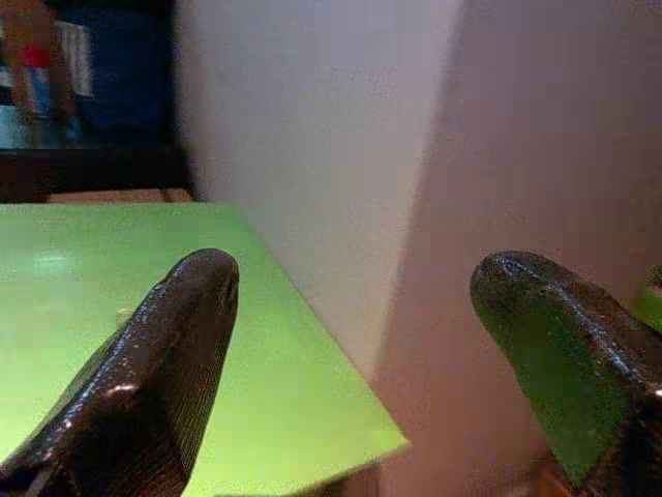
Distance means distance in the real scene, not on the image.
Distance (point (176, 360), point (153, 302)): 0.5 inches
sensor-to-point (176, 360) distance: 2.5 inches
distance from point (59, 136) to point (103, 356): 47.7 inches
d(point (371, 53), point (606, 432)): 15.4 inches
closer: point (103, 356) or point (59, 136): point (103, 356)
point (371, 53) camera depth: 15.5 inches
